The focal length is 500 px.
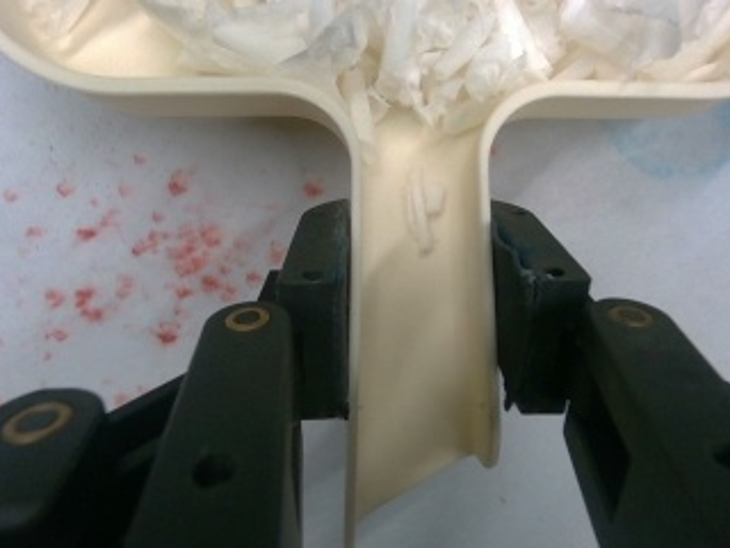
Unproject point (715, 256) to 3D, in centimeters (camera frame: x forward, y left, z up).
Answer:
(12.7, -9.4, 0.5)

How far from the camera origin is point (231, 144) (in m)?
0.12

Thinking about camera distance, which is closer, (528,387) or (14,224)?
(528,387)

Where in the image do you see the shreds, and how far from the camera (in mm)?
[418, 37], 91 mm

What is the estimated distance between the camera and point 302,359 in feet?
0.23

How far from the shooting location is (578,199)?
125 mm

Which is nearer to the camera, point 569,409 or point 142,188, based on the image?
point 569,409

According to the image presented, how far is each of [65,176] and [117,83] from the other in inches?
1.90

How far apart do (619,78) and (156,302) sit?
0.377 ft

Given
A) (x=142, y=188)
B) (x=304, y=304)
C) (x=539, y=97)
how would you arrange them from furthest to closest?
(x=142, y=188) → (x=539, y=97) → (x=304, y=304)

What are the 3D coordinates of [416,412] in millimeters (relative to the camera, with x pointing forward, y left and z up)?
(92, -10, -26)

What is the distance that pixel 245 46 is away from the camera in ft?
0.29

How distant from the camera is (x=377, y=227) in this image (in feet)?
0.31

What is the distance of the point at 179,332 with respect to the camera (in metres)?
0.12

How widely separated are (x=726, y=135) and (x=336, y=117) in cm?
10.8

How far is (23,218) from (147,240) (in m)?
0.03

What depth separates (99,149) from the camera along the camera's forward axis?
0.398 ft

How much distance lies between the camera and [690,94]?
86 mm

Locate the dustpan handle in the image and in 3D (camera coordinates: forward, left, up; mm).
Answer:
[423,343], at (93, -11, -13)
